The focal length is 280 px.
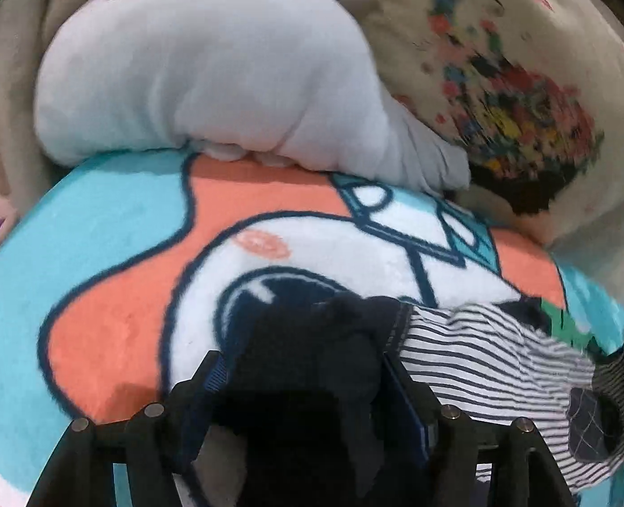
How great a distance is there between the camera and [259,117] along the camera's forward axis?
0.552ft

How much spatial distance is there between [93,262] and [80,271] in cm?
1.1

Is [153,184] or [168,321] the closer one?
[168,321]

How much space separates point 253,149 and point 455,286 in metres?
0.181

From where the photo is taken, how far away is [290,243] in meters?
0.170

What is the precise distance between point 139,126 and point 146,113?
0.71 inches

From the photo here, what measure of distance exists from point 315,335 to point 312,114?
0.459 feet

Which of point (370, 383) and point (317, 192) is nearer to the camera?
point (370, 383)

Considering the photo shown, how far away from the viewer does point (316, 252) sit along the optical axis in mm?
170

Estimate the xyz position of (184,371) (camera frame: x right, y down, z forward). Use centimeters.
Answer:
(-5.6, 5.1, 10.3)

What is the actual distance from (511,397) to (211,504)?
6.37 inches

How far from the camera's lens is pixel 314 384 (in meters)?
0.096

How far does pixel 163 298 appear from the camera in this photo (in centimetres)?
12.5

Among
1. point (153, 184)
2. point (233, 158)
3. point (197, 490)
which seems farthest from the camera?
point (233, 158)

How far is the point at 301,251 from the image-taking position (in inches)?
6.62

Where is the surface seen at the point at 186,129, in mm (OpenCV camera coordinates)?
(-94, -97, 179)

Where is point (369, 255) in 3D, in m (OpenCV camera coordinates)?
(0.037, 0.001, 0.176)

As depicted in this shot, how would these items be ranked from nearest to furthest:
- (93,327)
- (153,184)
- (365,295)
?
1. (93,327)
2. (365,295)
3. (153,184)

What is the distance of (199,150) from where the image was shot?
221 mm

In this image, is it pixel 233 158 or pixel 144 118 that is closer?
pixel 144 118

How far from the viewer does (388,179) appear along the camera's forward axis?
22.5cm

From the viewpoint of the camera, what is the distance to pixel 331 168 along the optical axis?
0.219 meters

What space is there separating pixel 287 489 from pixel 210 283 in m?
0.106
